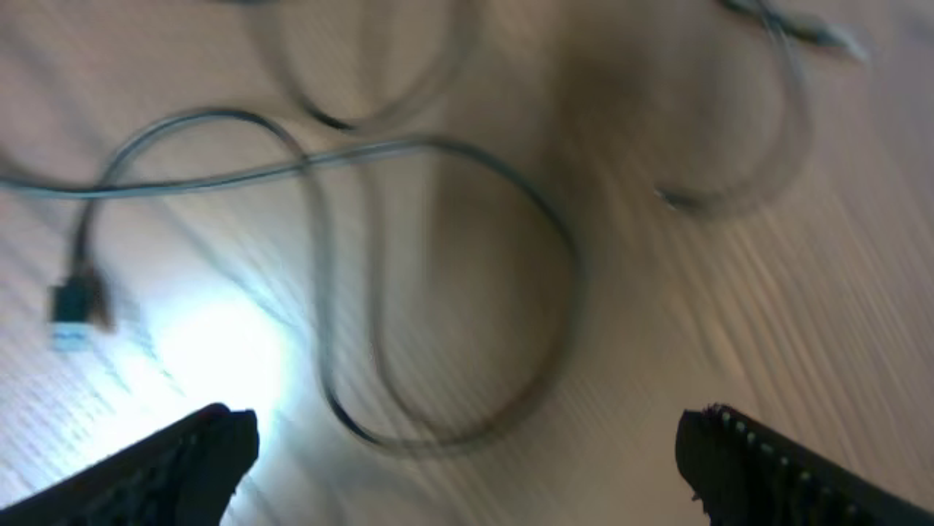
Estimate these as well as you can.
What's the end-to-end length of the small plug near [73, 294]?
roughly 0.037 meters
